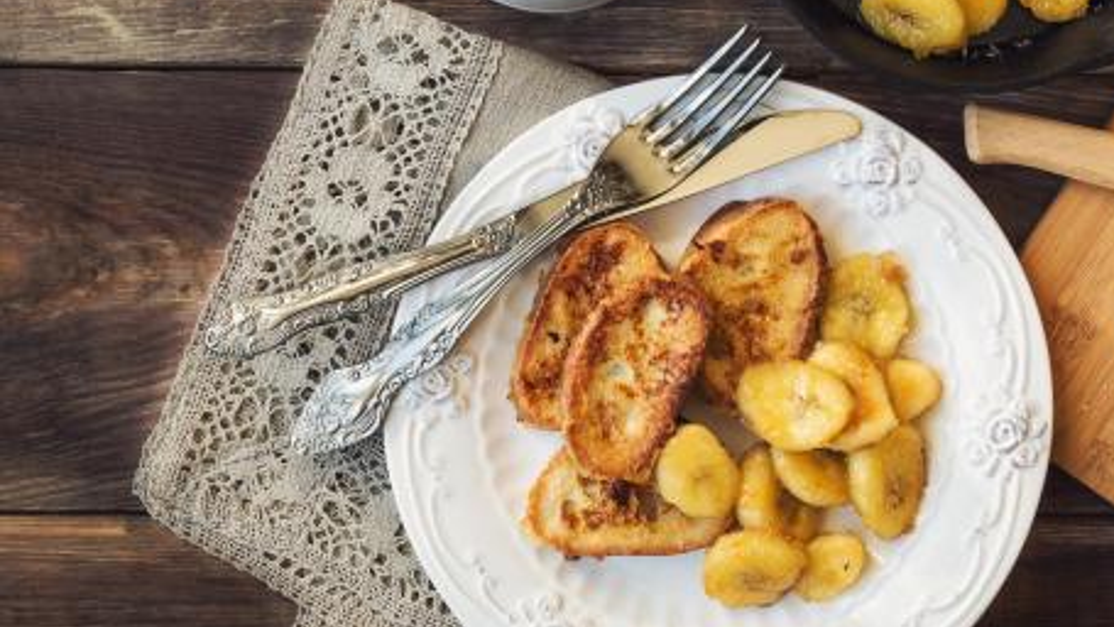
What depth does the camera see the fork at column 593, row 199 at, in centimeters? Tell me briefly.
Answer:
Roughly 71.2 centimeters.
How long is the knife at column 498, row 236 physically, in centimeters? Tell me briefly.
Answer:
Roughly 22.1 centimeters at its longest.
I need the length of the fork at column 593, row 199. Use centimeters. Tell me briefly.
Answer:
Looks like 19.9 centimeters.
